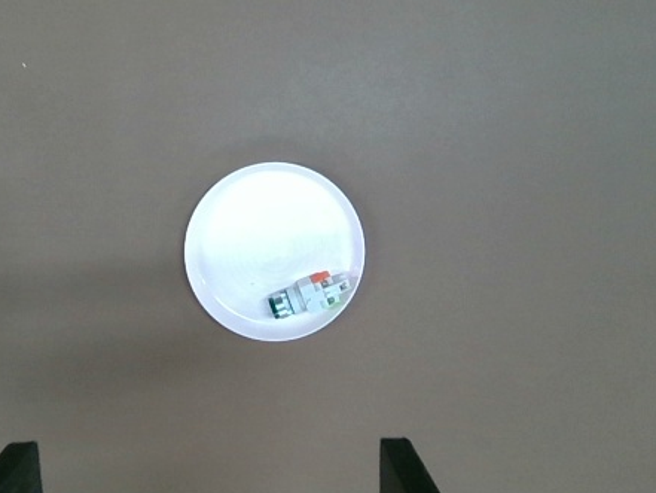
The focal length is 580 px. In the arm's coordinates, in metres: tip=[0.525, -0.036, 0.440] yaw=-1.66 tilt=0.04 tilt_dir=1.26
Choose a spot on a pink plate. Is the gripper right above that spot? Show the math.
Pink plate: pixel (253, 239)
Where the gripper would land: (250, 252)
Error right in the picture ≈ 0.003 m
Error up in the picture ≈ 0.014 m
Picture right, in the arm's axes = (cos(yaw), sin(yaw)) = (cos(-1.66), sin(-1.66)) = (-0.089, -0.996)
Picture up, in the arm's axes = (-sin(yaw), cos(yaw)) = (0.996, -0.089)
Move = error right × picture right + error up × picture up = 0.003 × (-0.089, -0.996) + 0.014 × (0.996, -0.089) = (0.014, -0.004) m
Goal = tip + move = (0.525, -0.036) + (0.014, -0.004) = (0.539, -0.040) m
Distance to move = √(0.014² + (-0.004)²) = 0.015 m
Lined up (within 0.02 m)? 0.015 < 0.02, so yes
